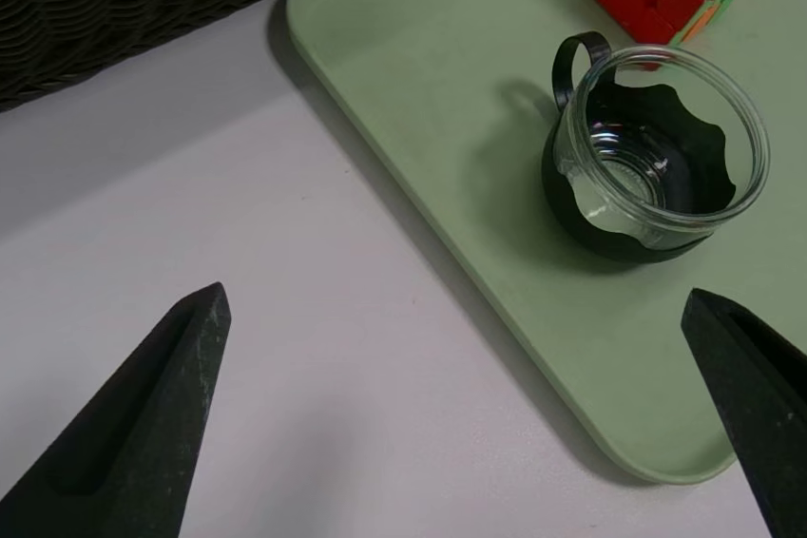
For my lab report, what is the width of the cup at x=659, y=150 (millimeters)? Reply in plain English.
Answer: Edge to edge, the cup at x=659, y=150 spans 80 millimeters.
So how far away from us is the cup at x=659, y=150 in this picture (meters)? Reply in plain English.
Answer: The cup at x=659, y=150 is at a depth of 0.254 meters.
